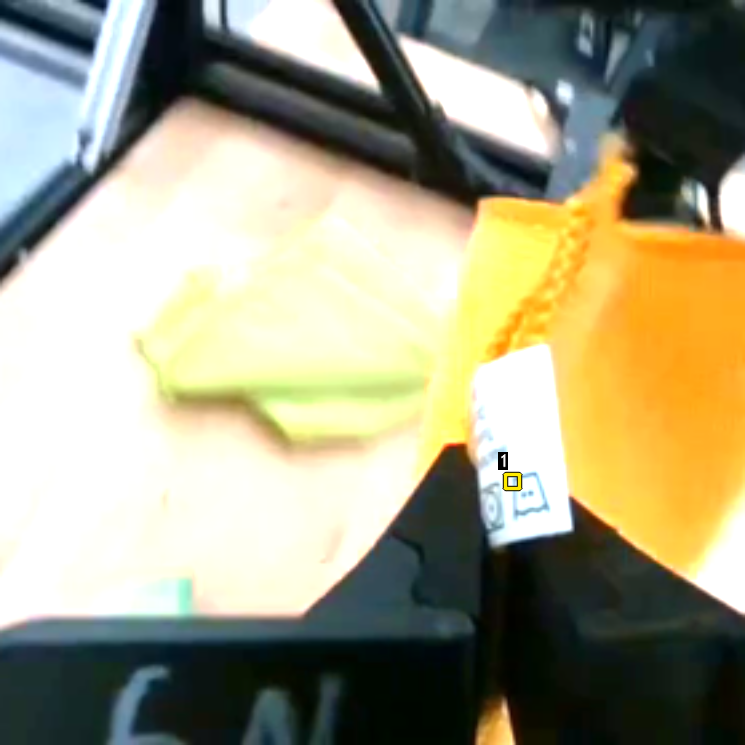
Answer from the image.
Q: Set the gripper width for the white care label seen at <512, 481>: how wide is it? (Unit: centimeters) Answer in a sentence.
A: I'd put it at 1.0 centimeters.
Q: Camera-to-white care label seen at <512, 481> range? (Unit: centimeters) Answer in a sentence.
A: The camera is 8.0 centimeters from the white care label seen at <512, 481>.
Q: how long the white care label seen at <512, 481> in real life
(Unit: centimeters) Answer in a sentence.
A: My estimate is 2.2 centimeters.
